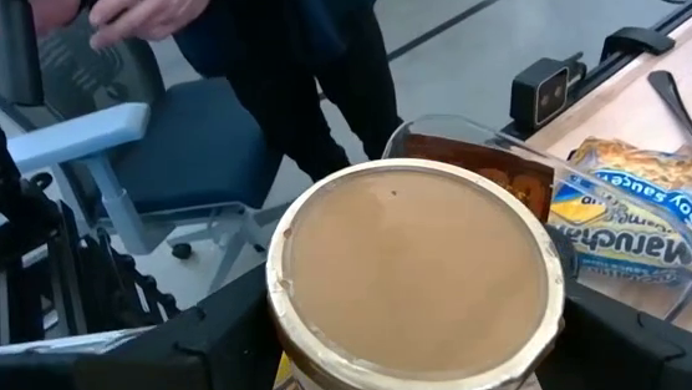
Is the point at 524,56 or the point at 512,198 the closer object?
the point at 512,198

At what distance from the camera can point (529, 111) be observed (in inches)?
14.04

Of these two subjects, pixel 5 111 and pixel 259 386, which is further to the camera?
pixel 5 111

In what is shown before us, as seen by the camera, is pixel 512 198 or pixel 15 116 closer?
pixel 512 198

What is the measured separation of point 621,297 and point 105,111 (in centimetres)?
80.4

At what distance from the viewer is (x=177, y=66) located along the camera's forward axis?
139.6 centimetres

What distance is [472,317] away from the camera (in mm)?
73

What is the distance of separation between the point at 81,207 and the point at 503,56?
1850 mm

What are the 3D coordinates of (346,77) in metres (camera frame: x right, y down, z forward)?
(0.003, -0.263, 0.918)

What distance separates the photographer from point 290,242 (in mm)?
85

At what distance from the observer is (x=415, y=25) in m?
2.395

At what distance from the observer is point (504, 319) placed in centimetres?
7.1

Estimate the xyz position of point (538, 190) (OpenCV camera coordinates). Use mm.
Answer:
(94, -2, 193)

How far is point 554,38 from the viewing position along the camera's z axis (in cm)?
196.8

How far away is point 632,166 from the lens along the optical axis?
266mm

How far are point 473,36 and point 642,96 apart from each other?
1.976 meters

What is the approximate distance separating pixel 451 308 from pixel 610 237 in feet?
0.719
